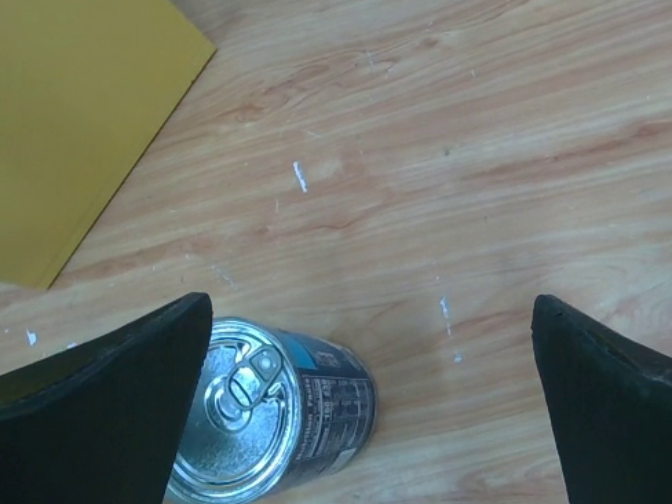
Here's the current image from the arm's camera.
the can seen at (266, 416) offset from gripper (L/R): 4.9 cm to the left
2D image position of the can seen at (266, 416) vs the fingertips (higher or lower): lower
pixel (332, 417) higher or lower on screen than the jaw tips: lower
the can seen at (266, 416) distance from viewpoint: 23.4 cm
